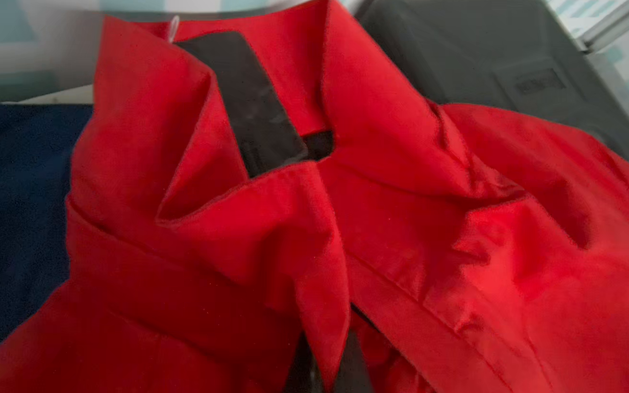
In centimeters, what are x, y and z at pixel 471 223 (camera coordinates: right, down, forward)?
(6.9, 1.0, 13.9)

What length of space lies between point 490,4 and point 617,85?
0.34m

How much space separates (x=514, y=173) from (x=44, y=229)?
22.1 cm

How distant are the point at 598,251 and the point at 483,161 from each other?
62 mm

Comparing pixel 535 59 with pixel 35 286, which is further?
pixel 535 59

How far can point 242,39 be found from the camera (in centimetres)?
16.8

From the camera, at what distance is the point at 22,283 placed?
0.13 metres

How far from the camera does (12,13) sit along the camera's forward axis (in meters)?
0.15

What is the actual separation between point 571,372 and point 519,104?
16.3 centimetres

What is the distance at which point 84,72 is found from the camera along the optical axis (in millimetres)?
189

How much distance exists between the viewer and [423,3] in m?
0.23

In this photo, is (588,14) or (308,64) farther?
(588,14)

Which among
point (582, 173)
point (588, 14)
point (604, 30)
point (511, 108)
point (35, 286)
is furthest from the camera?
point (604, 30)

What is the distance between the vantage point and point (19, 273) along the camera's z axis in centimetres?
13.2

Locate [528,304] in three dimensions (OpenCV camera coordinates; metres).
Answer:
(0.093, 0.043, 0.141)

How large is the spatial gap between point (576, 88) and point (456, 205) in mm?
218

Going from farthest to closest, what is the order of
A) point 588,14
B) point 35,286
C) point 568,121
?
point 588,14 → point 568,121 → point 35,286

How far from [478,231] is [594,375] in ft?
0.24

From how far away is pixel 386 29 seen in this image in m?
0.21

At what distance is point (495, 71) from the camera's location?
0.746ft

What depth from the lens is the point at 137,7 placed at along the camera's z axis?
6.52 inches

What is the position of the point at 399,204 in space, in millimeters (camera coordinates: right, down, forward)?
(41, 3, 154)

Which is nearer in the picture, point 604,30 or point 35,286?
point 35,286
